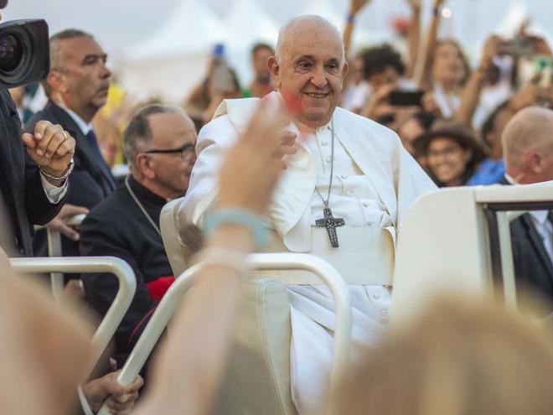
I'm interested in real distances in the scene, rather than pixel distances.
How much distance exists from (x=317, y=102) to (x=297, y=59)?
0.19 meters

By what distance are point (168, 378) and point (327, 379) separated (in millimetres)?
3197

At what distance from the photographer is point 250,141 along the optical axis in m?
3.70

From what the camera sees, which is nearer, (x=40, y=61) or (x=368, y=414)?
(x=368, y=414)

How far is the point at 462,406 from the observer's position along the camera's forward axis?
3042 millimetres

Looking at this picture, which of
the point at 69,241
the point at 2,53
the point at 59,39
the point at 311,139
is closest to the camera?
the point at 2,53

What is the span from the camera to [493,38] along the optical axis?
2038cm

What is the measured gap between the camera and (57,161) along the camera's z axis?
340 inches

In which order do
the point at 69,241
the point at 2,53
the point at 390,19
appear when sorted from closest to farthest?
the point at 2,53 → the point at 69,241 → the point at 390,19

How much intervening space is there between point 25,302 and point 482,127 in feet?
51.4

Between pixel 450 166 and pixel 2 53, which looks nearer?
pixel 2 53

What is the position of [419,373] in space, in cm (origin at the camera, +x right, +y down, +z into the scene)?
(19, 22, 314)

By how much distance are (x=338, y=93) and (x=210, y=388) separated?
259 inches

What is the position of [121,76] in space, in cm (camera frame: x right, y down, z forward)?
(-309, -262, 4801)

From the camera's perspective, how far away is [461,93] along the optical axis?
21.3m

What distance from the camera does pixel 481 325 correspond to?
10.4ft

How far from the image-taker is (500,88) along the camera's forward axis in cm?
2227

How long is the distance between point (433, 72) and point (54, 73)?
867cm

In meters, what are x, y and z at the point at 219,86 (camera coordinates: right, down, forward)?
(-0.50, -1.04, 20.70)

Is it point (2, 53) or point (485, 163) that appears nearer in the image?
point (2, 53)

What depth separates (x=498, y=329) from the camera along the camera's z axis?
10.4 ft

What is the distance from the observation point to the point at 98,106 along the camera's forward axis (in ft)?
45.2

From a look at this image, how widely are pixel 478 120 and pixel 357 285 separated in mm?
11888
